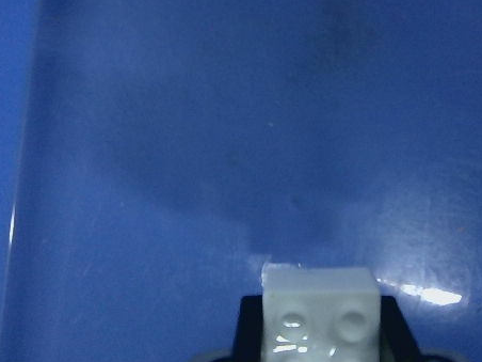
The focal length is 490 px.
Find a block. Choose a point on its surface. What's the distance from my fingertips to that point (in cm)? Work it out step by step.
Where the fingertips would meet: pixel (322, 321), depth: about 16.0 cm
Block: pixel (320, 312), depth: about 13.7 cm
Ahead = object depth - fingertip depth = 13.7 - 16.0 = -2.3 cm
Right of the fingertips: about -0.2 cm
Down from the fingertips: about -1.1 cm
Distance = sqrt(ahead^2 + right^2 + down^2) = sqrt((-2.3)^2 + (-0.2)^2 + (-1.1)^2) = 2.6 cm
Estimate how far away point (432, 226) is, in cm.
20.6
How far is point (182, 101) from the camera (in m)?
0.201
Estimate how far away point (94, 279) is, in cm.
21.2
